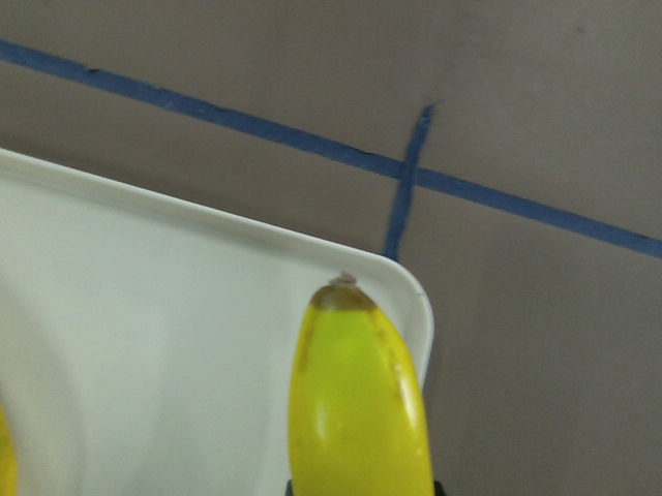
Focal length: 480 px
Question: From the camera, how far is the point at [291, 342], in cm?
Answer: The depth is 23.6 cm.

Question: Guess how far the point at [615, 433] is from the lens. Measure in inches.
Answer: Its depth is about 10.1 in.

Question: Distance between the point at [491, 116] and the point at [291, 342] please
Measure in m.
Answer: My estimate is 0.162 m.

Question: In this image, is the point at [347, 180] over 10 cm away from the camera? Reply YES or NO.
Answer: YES

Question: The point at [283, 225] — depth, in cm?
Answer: The camera is 24.3 cm from the point at [283, 225].

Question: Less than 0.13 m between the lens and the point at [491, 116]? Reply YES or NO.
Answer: NO

